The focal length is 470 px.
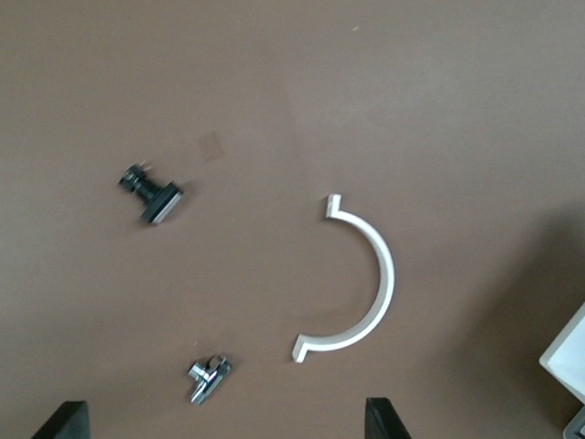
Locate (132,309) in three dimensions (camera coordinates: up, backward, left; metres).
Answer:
(-0.101, -0.510, 0.180)

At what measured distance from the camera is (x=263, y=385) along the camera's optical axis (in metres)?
0.538

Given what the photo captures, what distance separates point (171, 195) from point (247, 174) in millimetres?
90

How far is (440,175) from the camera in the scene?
569 mm

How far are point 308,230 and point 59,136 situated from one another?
0.294m

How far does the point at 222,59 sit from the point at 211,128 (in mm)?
77

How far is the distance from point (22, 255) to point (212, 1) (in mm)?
350

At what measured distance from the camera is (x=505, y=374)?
591 mm

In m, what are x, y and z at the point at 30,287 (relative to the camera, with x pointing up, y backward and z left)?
(-0.075, -0.491, 0.288)

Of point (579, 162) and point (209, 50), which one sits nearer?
point (209, 50)

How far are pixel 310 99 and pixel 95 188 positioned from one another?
260 millimetres

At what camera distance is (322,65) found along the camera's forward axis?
54.1 centimetres

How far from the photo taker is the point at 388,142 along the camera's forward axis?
0.557 metres

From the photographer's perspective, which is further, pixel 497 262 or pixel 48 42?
pixel 497 262

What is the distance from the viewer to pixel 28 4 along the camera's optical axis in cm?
48.4

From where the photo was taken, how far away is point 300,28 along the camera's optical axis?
536mm

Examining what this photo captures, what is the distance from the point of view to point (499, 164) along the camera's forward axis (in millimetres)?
581

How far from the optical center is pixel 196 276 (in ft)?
1.712

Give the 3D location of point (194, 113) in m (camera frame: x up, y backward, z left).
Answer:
(0.117, -0.517, 0.109)

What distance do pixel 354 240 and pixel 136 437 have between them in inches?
13.28

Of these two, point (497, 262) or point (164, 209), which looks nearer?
point (164, 209)
